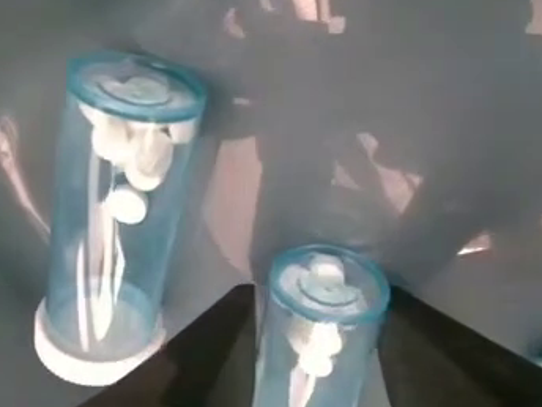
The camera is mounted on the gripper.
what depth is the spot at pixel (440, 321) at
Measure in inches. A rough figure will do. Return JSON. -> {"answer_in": 3}
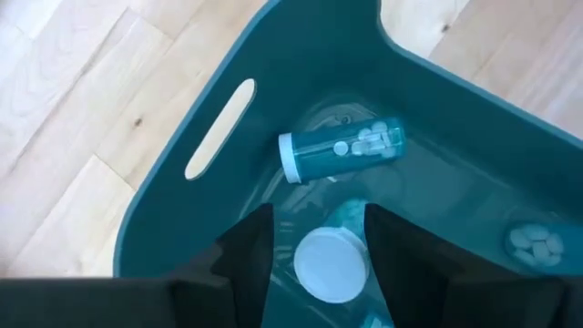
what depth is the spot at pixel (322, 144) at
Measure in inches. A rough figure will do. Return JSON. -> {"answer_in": 6}
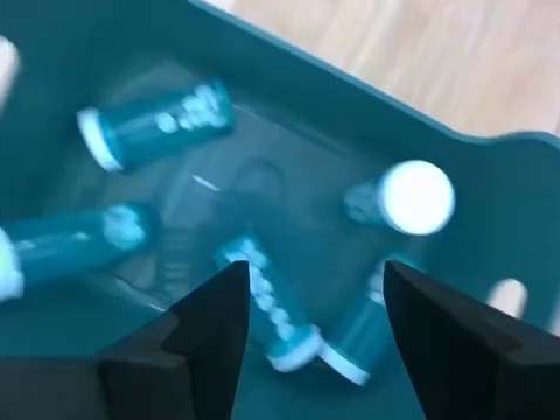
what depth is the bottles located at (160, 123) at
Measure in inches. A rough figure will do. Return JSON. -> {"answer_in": 7}
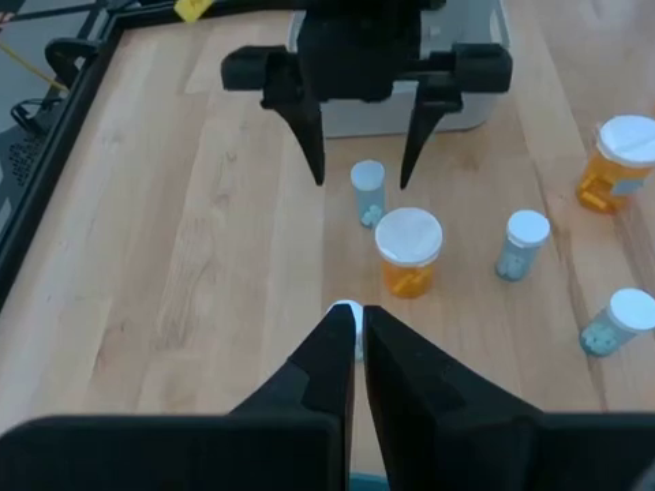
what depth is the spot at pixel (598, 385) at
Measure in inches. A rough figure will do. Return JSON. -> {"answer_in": 12}
